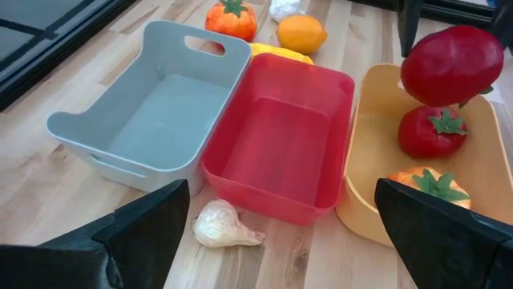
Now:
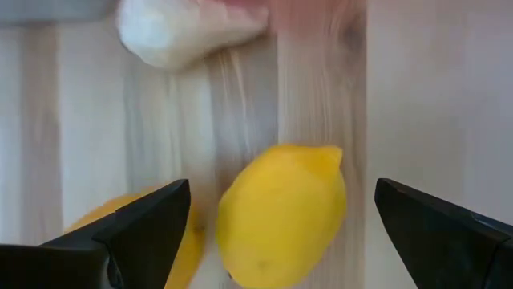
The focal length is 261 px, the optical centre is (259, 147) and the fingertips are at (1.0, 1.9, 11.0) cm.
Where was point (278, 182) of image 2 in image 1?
out of view
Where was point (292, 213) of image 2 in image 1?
out of view
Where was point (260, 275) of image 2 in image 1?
out of view
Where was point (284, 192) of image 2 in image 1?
out of view
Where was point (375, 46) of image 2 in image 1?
[310, 272]
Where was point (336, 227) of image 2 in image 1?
out of view
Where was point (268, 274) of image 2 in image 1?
out of view
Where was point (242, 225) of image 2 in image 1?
out of view
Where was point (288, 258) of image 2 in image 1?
out of view
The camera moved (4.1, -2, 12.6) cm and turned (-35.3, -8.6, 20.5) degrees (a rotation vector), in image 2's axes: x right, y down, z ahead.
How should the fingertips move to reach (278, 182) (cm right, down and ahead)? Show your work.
Match in image 1: out of view, so can't triangulate
Depth ≈ 10.1 cm
Right of the camera = (x - centre x) × depth / focal length = (278 - 259) × 10.1 / 261 = 0.7 cm
Down from the camera = (y - centre y) × depth / focal length = (182 - 147) × 10.1 / 261 = 1.4 cm
Offset = (right, down, depth) - fingertips = (0.7, 1.4, 10.1) - (1.0, 1.9, 11.0) = (-0.3, -0.5, -0.9) cm
Would closing now pinch that exact spot? yes
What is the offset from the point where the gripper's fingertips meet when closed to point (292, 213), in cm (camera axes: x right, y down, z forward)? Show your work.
Match in image 1: out of view, so can't triangulate
Depth ≈ 10.0 cm
Right of the camera = (x - centre x) × depth / focal length = (292 - 259) × 10.0 / 261 = 1.3 cm
Down from the camera = (y - centre y) × depth / focal length = (213 - 147) × 10.0 / 261 = 2.5 cm
Offset = (right, down, depth) - fingertips = (1.3, 2.5, 10.0) - (1.0, 1.9, 11.0) = (0.3, 0.6, -1.0) cm
Would closing now pinch that exact spot? yes
